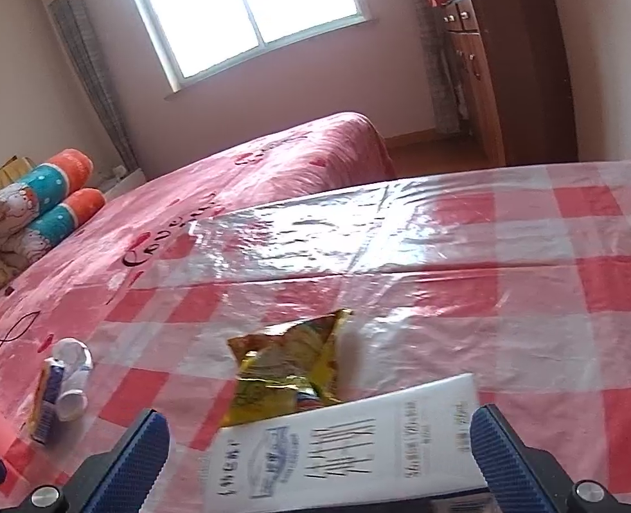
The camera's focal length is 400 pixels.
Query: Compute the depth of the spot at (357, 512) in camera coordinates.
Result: Depth: 12.3 centimetres.
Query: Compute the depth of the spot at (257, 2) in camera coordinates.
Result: Depth: 223.3 centimetres.
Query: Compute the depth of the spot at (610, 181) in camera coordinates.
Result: Depth: 29.0 centimetres.
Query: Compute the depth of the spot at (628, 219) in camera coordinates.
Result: Depth: 24.0 centimetres.
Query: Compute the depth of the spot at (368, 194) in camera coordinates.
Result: Depth: 41.9 centimetres.
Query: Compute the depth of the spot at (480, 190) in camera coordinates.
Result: Depth: 34.7 centimetres.
